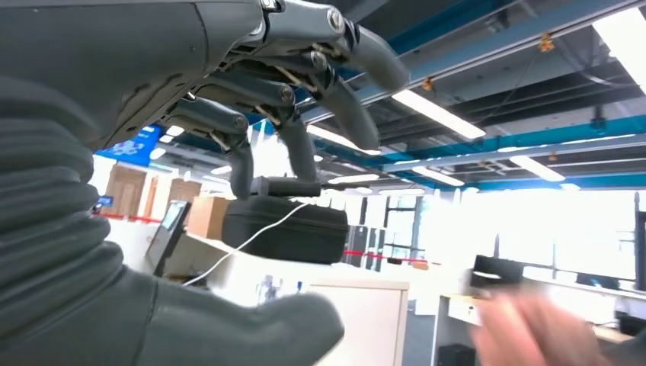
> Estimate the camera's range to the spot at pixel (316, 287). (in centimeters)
45.6 cm.
